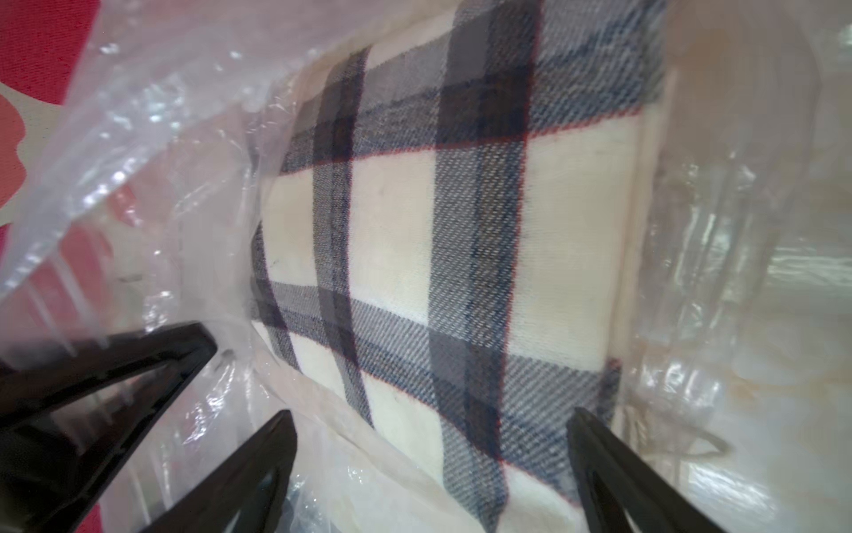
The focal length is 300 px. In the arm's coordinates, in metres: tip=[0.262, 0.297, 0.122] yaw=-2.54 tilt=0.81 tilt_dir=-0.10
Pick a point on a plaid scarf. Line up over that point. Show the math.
Plaid scarf: at (439, 247)
Where the gripper would land: (511, 373)
Error right in the image: about -0.034 m
Error up in the image: about 0.058 m
Image right, in the arm's axes = (cos(yaw), sin(yaw)) = (cos(-2.54), sin(-2.54)) = (-0.824, -0.566)
Image up, in the arm's axes = (-sin(yaw), cos(yaw)) = (0.566, -0.824)
Move = error right * image right + error up * image up = -0.034 * (-0.824, -0.566) + 0.058 * (0.566, -0.824) = (0.061, -0.029) m
Target = tip + move = (0.262, 0.297) + (0.061, -0.029) = (0.323, 0.268) m
Length of the move = sqrt(0.061^2 + (-0.029)^2) = 0.068 m
Lined up to begin with (within 0.02 m)? 0.068 >= 0.02, so no
